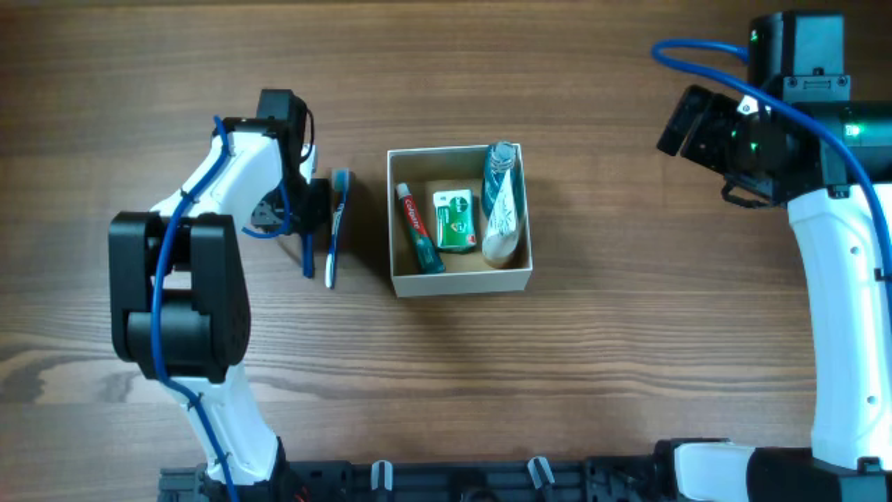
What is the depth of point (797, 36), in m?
0.460
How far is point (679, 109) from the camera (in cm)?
61.4
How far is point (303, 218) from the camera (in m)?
0.841
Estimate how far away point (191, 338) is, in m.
0.495
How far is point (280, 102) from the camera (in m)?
0.758
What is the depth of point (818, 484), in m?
0.398
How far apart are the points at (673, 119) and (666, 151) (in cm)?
3.2
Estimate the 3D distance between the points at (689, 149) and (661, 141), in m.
0.035
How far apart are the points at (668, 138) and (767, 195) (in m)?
0.106
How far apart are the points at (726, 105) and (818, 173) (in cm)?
19.9
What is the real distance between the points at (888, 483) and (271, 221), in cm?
70.0
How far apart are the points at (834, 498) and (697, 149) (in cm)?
32.5
